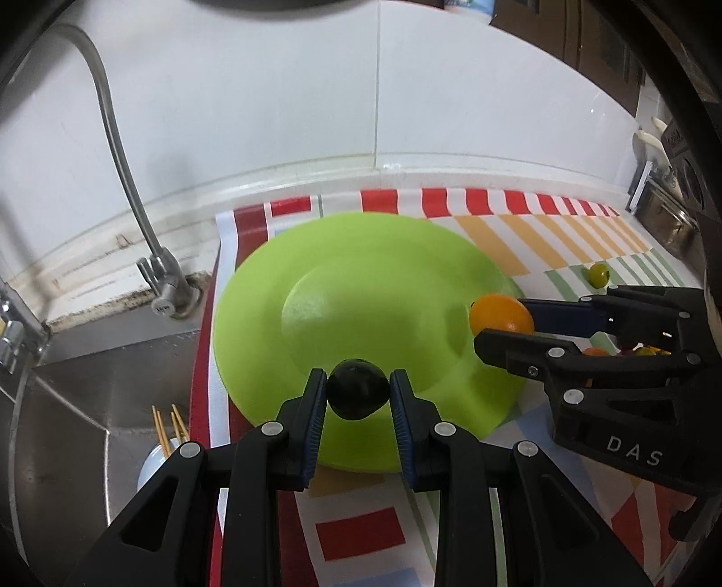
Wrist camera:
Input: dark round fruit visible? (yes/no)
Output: yes
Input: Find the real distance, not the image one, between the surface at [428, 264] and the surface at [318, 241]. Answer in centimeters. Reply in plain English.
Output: Measured in 3D, the distance from the surface at [428, 264] to the surface at [318, 241] is 9.6 cm.
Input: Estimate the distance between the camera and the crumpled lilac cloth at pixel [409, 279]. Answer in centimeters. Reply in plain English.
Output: I don't see the crumpled lilac cloth anywhere in the frame.
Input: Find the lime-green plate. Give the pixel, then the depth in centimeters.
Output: [316, 280], 21.3 cm
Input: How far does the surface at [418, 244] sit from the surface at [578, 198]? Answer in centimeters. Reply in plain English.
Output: The 3D distance between the surface at [578, 198] and the surface at [418, 244] comes to 40.8 cm.
